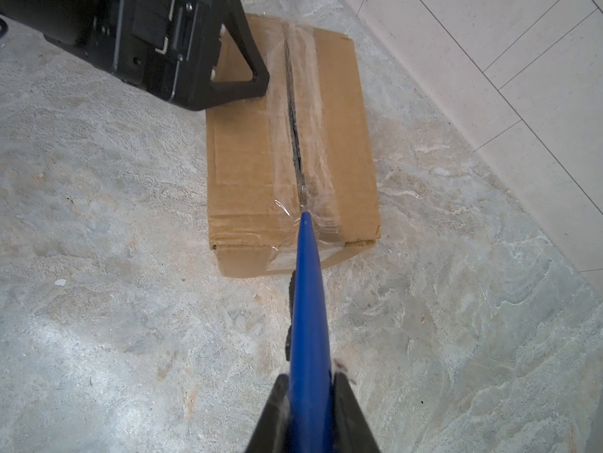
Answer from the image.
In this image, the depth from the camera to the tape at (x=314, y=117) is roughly 20.2 cm.
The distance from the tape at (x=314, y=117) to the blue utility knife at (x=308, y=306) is 15.0 cm.
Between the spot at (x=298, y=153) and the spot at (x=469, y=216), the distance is 38.6 cm.
